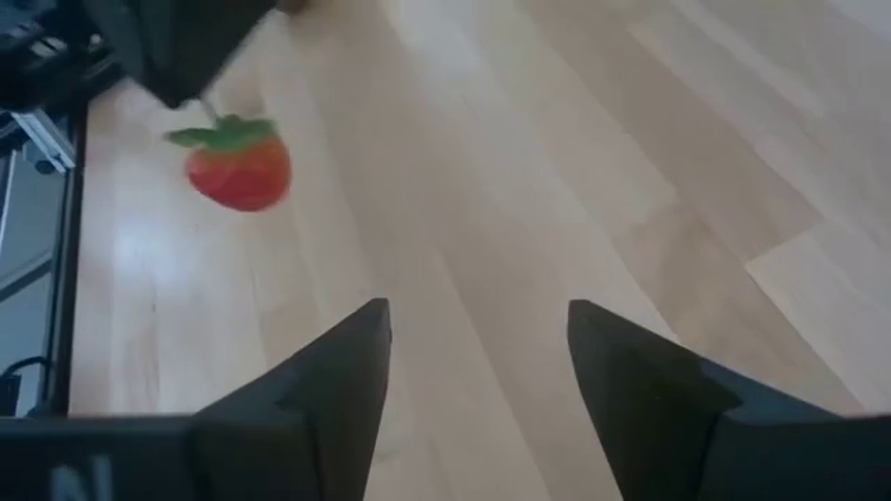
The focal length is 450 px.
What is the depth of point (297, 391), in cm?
6.3
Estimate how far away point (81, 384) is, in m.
0.354
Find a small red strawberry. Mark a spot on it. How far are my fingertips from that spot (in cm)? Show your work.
Where the fingertips would meet: pixel (487, 326), depth ≈ 10.9 cm
Small red strawberry: pixel (240, 170), depth ≈ 12.1 cm
Forward = object depth - fingertip depth = 12.1 - 10.9 = 1.2 cm
Right of the fingertips ≈ -6.5 cm
Down from the fingertips ≈ -4.0 cm
Total distance = sqrt(forward^2 + right^2 + down^2) = sqrt(1.2^2 + (-6.5)^2 + (-4.0)^2) = 7.7 cm
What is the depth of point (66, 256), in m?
0.424
